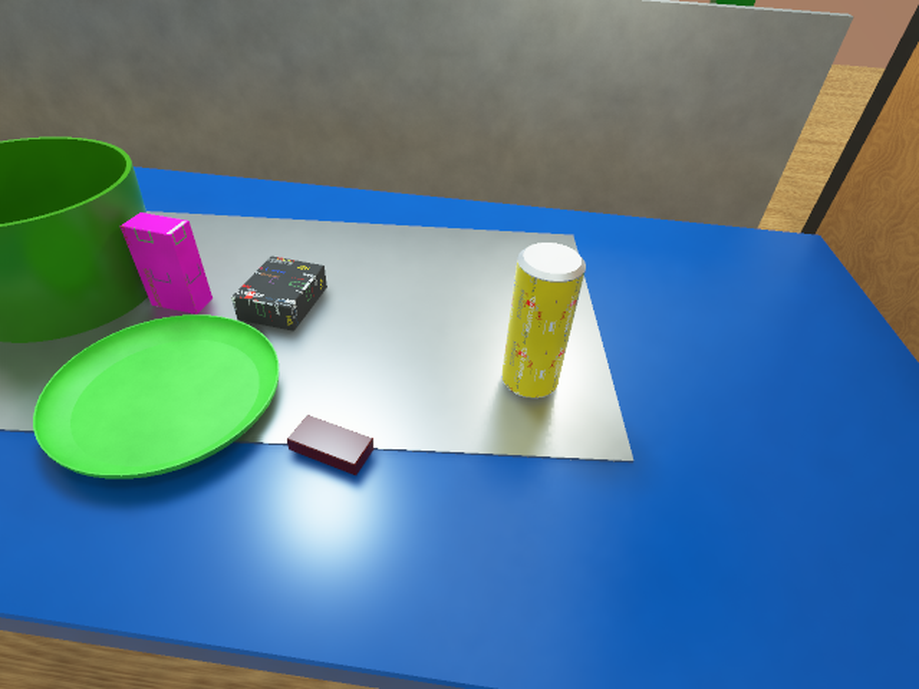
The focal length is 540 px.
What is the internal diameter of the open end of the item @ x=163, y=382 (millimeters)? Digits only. 184
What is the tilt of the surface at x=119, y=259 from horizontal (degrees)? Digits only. 86
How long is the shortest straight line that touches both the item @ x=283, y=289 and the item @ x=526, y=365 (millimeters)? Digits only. 212
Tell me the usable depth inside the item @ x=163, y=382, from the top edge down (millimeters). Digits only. 16
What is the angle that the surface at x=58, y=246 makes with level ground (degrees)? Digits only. 87
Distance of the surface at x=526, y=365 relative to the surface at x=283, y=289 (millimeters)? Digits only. 260
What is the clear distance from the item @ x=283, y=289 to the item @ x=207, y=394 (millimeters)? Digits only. 19
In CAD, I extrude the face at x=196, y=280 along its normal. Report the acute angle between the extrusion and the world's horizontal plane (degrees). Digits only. 0
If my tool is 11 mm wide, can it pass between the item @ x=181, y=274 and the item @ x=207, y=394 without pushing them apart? yep
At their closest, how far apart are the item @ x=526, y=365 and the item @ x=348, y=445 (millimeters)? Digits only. 133
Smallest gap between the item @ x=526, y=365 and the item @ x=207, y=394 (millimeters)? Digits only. 198
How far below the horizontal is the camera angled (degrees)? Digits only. 41
